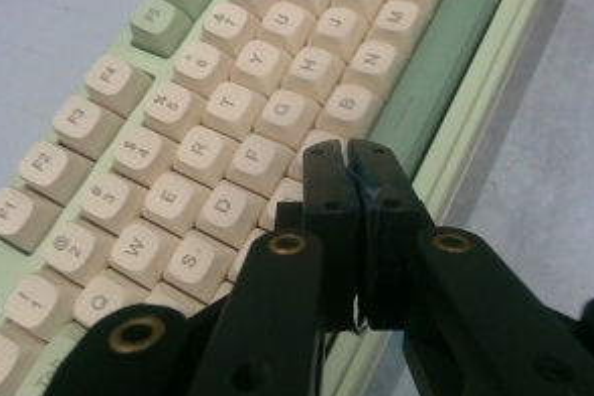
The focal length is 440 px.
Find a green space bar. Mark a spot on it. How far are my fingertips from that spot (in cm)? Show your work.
Where the fingertips would meet: at (341, 187), depth: about 10.8 cm
Green space bar: at (415, 110), depth: about 13.6 cm
Forward = object depth - fingertip depth = 13.6 - 10.8 = 2.8 cm
Right of the fingertips: about 2.4 cm
Down from the fingertips: about -2.5 cm
Distance = sqrt(forward^2 + right^2 + down^2) = sqrt(2.8^2 + 2.4^2 + (-2.5)^2) = 4.5 cm
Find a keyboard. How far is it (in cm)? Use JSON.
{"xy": [269, 59], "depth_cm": 15.2}
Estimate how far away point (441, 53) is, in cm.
14.3
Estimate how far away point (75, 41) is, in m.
0.224
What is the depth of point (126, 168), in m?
0.145
